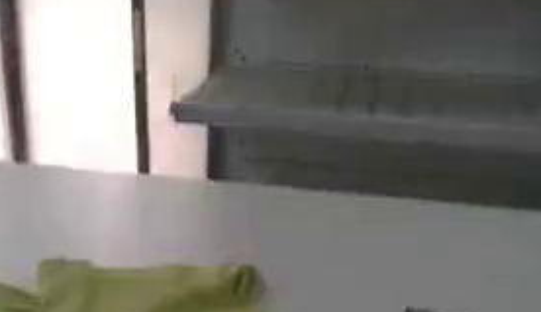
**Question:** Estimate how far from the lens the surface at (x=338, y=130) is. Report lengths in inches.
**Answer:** Its depth is about 44.5 inches.

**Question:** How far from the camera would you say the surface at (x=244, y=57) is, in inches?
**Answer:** Its depth is about 59.9 inches.

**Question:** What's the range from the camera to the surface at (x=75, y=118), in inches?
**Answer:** Its depth is about 75.4 inches.

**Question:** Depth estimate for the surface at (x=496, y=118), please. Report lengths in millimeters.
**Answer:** 1136 millimeters, roughly.

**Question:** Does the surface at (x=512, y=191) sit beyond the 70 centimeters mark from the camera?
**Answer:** Yes.

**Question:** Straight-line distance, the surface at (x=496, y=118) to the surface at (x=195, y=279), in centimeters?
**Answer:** About 83.7 centimeters.

